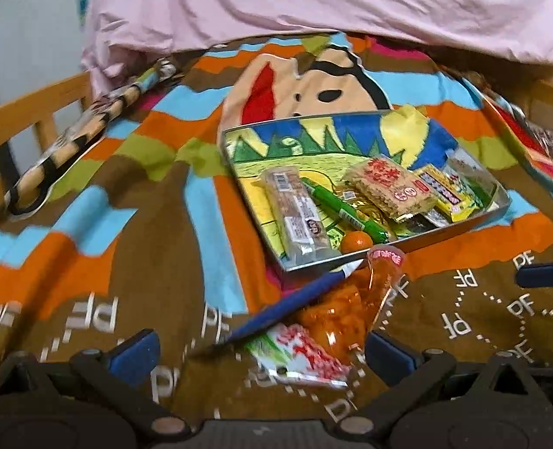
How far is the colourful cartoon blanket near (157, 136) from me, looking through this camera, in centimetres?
It's 40.2 cm away.
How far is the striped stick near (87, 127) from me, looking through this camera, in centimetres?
It's 41.1 cm away.
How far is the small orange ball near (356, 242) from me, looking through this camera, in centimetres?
It's 30.7 cm away.
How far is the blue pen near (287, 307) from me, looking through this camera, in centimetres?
It's 22.2 cm away.
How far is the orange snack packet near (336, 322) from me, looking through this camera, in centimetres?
It's 22.8 cm away.
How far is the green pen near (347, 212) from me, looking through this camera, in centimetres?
It's 34.0 cm away.
